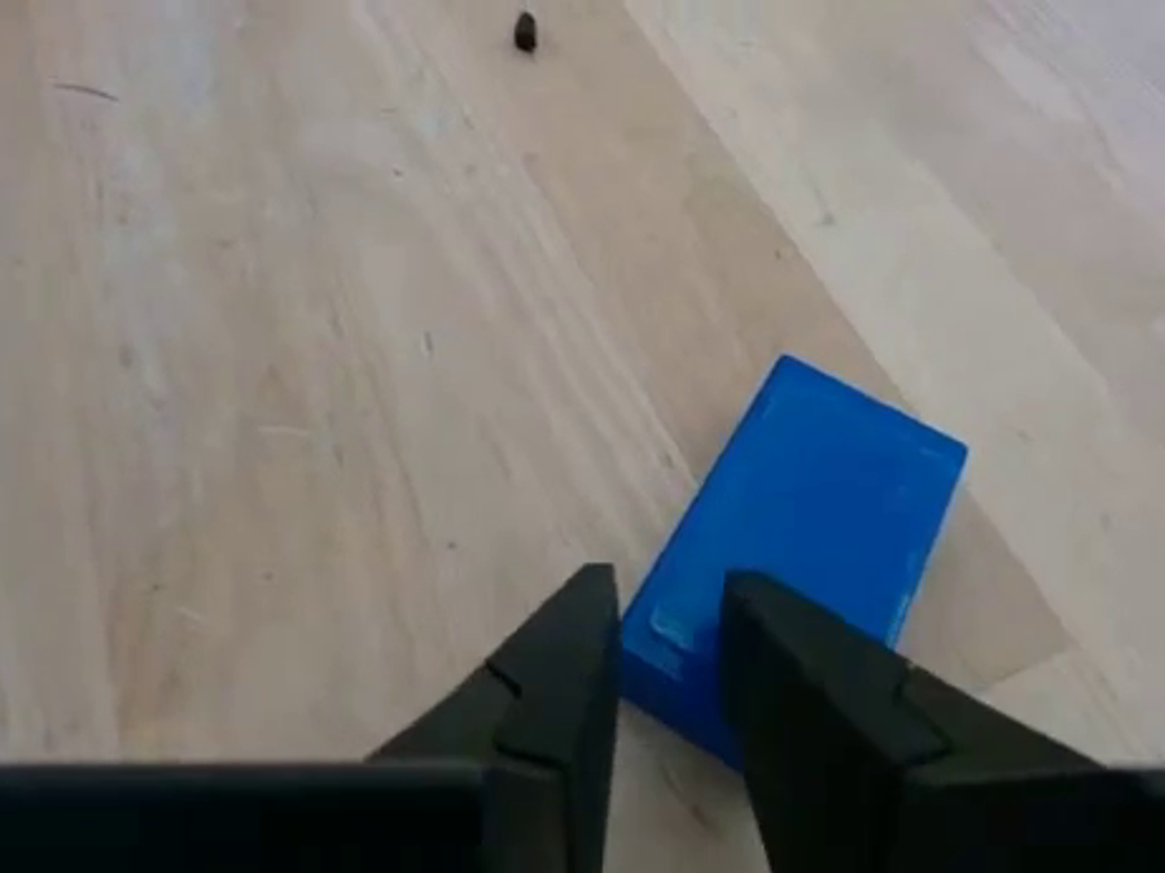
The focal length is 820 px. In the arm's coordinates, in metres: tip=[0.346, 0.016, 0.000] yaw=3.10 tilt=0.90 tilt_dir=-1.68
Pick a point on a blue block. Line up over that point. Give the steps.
Blue block: pixel (825, 493)
Where the gripper would land: (665, 593)
Gap right in the image ≈ 0.022 m
Gap up in the image ≈ 0.012 m
Image right, in the arm's axes = (cos(yaw), sin(yaw)) = (cos(3.10), sin(3.10)) = (-0.999, 0.042)
Image up, in the arm's axes = (-sin(yaw), cos(yaw)) = (-0.042, -0.999)
Move = gap right * image right + gap up * image up = 0.022 * (-0.999, 0.042) + 0.012 * (-0.042, -0.999) = (-0.022, -0.011) m
Goal = tip + move = (0.346, 0.016) + (-0.022, -0.011) = (0.324, 0.005) m
Length of the move = sqrt((-0.022)^2 + (-0.011)^2) = 0.025 m
Lined up already (within 0.02 m)? 0.025 >= 0.02, so no
